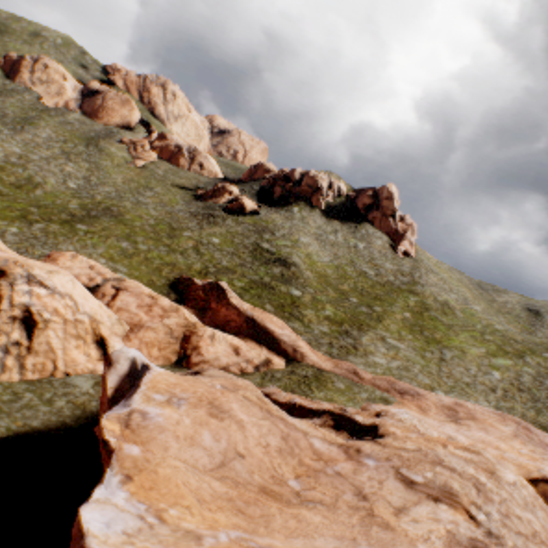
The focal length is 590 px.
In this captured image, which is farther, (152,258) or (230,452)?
(152,258)

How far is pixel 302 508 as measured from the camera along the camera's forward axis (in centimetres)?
1948

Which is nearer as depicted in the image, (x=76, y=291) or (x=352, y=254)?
(x=76, y=291)

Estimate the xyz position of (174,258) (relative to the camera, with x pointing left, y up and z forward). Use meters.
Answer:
(10.06, 1.45, 62.24)

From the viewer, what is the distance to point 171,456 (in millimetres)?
19739

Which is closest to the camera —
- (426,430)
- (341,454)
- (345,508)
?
(345,508)

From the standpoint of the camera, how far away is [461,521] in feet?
67.2

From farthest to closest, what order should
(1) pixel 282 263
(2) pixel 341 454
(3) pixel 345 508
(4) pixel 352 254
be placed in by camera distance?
(4) pixel 352 254, (1) pixel 282 263, (2) pixel 341 454, (3) pixel 345 508

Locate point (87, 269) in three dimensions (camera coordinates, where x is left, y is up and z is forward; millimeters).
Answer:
(14276, 216, 46969)

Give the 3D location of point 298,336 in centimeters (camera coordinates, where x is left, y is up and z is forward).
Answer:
(-224, -533, 4948)

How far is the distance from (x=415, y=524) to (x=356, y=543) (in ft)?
11.2

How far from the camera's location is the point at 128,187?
8106 cm

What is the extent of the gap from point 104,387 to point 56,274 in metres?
15.0

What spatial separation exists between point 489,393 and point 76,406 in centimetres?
3234

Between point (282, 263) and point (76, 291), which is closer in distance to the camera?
point (76, 291)

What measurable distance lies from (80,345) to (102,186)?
148ft

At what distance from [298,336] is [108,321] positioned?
16050 millimetres

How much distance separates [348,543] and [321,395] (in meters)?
21.8

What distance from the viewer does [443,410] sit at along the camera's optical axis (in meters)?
41.5

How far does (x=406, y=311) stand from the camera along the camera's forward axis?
62.0 meters

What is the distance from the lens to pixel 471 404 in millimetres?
42777

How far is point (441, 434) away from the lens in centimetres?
3450

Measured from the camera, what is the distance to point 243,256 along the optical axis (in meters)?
66.1
